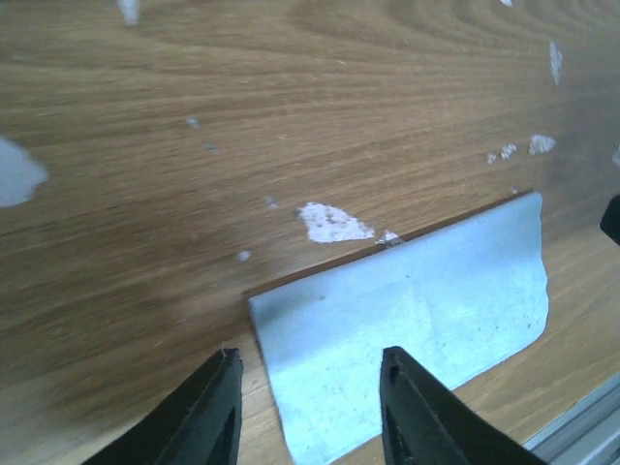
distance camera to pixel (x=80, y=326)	9.9 cm
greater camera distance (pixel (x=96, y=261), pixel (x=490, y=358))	pixel (x=490, y=358)
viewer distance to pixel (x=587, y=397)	21.3 cm
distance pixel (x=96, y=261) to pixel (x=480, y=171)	14.2 cm
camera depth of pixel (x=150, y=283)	10.5 cm
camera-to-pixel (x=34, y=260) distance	9.3 cm
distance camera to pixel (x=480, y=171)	15.5 cm
